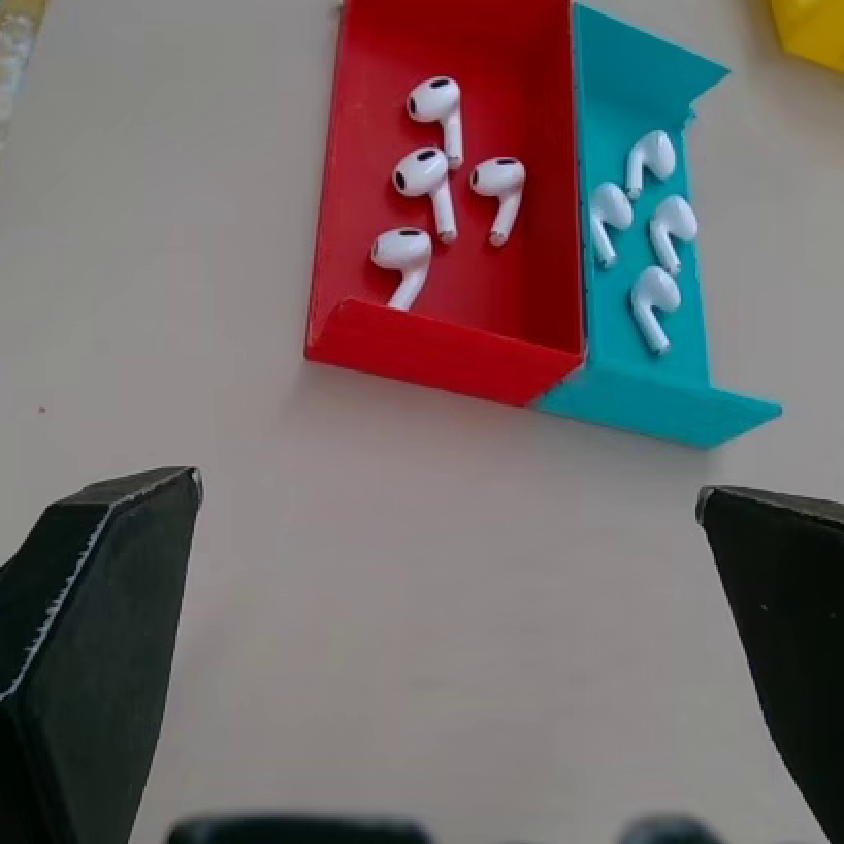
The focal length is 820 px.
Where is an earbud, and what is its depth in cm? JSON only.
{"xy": [438, 98], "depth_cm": 26.8}
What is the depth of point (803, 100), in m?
0.378
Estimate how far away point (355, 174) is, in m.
0.259
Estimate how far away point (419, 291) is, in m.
0.247
